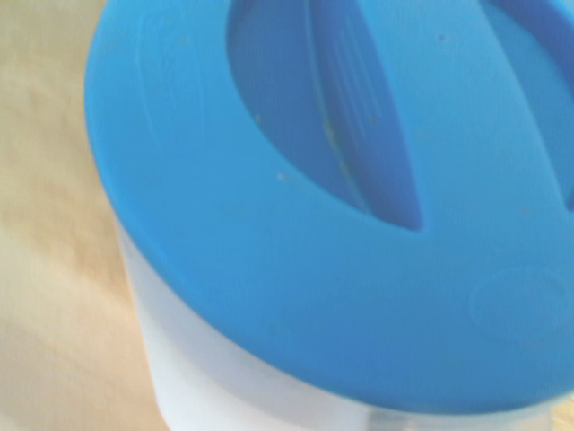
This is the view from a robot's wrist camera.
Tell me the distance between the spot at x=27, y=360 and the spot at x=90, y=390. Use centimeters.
Best guess: 4.6 cm.

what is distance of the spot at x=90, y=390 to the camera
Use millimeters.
The depth is 361 mm.

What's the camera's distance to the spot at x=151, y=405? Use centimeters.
Roughly 36.4 cm from the viewpoint.

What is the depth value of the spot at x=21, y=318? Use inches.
About 14.6 in from the camera.

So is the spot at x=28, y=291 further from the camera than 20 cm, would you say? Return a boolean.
True

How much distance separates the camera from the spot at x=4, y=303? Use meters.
Depth: 0.373 m.

